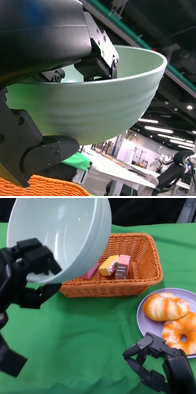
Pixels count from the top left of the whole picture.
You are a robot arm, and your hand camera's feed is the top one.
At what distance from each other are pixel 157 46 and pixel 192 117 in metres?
3.428

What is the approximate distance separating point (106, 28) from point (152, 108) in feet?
11.662

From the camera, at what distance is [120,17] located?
3165 mm

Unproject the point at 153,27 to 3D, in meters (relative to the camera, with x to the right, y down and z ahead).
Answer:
(1.091, -1.388, 3.128)

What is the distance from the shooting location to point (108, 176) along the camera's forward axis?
3.403 feet

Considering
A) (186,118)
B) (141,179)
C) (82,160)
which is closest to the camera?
(82,160)

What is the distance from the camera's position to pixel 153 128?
561.0cm

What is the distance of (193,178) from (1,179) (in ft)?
8.274

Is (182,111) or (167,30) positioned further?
(182,111)

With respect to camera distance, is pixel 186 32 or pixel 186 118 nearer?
pixel 186 32

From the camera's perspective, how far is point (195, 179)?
2.172 m

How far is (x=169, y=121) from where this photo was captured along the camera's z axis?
5920 mm

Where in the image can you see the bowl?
(97, 111)

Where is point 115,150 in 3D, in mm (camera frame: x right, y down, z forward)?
(523, 1573, 4831)

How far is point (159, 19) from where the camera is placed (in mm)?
2913

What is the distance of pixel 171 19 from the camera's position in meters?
2.824

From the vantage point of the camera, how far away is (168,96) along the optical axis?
4.839 metres

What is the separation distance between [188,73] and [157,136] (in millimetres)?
2617
